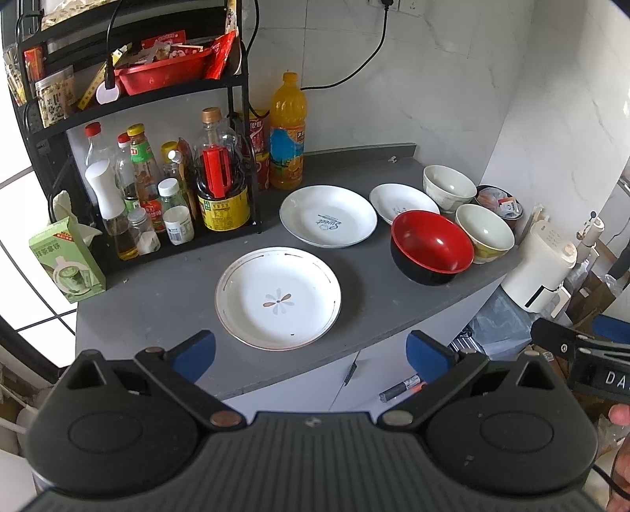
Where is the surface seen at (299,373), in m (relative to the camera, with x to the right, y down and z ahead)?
(-0.019, 0.166, 0.423)

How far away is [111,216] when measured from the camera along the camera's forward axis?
424mm

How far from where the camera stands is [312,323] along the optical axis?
442 mm

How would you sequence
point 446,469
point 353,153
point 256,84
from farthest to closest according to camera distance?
1. point 353,153
2. point 256,84
3. point 446,469

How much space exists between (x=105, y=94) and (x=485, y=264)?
2.634ft

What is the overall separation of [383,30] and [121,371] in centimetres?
78.2

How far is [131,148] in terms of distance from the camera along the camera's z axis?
405mm

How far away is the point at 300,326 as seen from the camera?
1.444 feet

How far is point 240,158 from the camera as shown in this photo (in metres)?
0.487

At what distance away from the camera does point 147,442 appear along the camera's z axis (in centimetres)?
4.6

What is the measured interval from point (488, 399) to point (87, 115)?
0.513 metres

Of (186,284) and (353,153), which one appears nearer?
(186,284)

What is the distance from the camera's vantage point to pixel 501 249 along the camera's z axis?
0.498 meters

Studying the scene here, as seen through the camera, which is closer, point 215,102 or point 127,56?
point 127,56

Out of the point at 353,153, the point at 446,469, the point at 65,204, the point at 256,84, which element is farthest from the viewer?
the point at 353,153

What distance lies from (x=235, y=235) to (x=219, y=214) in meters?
0.059

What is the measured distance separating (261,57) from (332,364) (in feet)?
2.037

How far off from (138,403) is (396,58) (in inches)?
32.90

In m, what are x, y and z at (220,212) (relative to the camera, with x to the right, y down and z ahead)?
(-0.166, -0.092, 0.511)

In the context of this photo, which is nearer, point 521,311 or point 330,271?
point 330,271

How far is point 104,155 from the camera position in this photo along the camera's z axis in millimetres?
438

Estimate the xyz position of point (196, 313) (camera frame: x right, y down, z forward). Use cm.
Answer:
(-18.8, 8.1, 44.6)

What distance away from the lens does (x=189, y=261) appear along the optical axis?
1.705 feet
